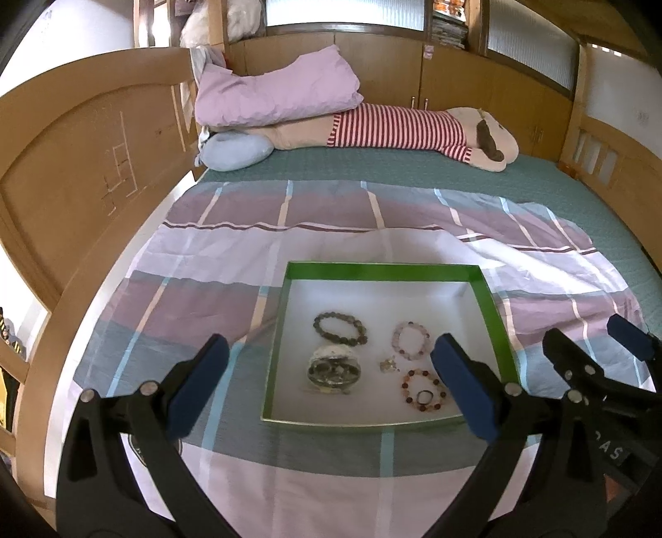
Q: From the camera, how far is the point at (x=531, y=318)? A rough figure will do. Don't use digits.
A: three hundred thirty-three millimetres
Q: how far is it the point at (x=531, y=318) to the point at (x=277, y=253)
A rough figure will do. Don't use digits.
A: four hundred seventy-four millimetres
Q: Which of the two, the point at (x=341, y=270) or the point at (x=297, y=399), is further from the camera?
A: the point at (x=341, y=270)
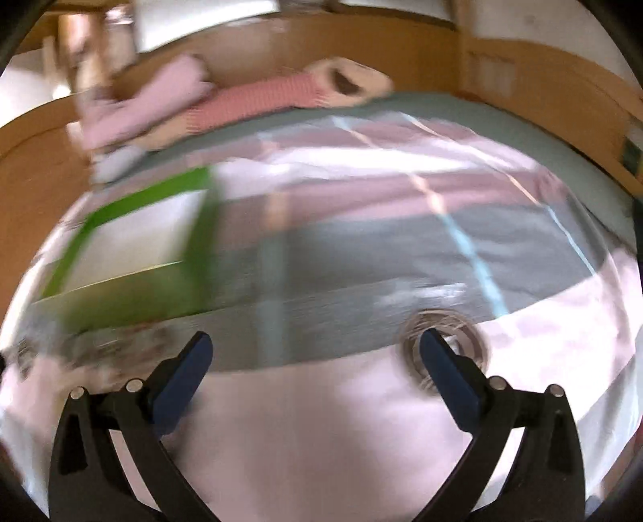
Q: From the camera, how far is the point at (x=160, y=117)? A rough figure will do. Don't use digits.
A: six hundred sixty-seven millimetres
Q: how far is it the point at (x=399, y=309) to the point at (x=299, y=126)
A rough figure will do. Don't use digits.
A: five hundred eighty-four millimetres
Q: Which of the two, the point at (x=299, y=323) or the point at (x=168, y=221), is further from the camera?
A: the point at (x=168, y=221)
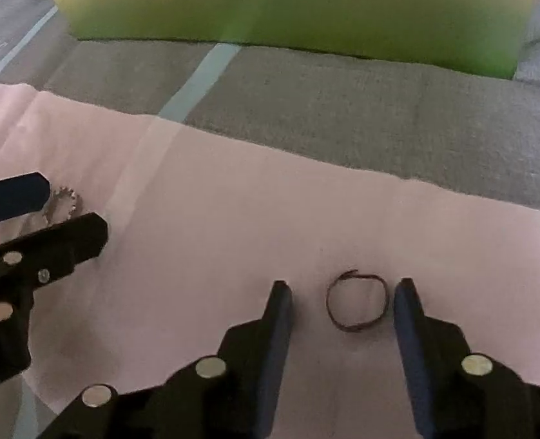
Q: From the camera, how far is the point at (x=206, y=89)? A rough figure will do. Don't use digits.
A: one hundred eighty-three millimetres
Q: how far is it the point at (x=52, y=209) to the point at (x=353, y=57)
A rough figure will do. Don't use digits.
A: one hundred sixty-one millimetres
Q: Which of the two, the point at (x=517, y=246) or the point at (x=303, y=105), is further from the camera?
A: the point at (x=303, y=105)
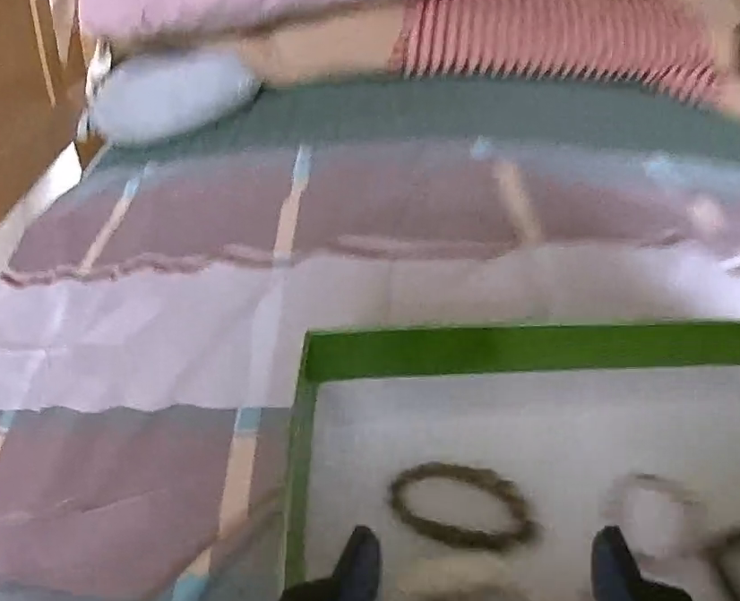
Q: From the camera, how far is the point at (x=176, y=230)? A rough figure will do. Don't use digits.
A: four hundred ninety-six millimetres
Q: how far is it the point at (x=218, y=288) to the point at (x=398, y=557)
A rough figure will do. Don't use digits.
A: two hundred fifty-six millimetres
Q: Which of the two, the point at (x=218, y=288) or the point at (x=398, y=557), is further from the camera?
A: the point at (x=218, y=288)
